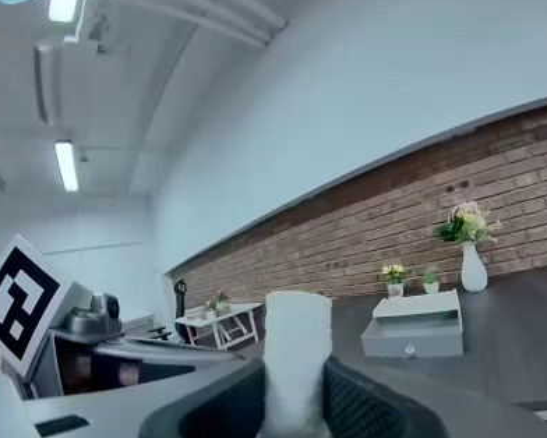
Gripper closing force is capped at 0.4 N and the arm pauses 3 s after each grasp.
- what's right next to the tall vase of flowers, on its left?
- a small potted plant
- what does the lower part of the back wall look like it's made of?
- It looks like brick.
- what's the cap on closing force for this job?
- The closing force is capped at 0.4 N.
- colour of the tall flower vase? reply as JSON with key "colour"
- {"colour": "white"}
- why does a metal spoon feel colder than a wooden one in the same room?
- Metal conducts heat away from your hand faster than wood does.
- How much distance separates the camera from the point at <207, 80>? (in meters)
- about 2.01m
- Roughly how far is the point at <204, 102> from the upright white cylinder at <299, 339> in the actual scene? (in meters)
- about 2.59m
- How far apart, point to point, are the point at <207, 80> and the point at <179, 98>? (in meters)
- about 0.38m
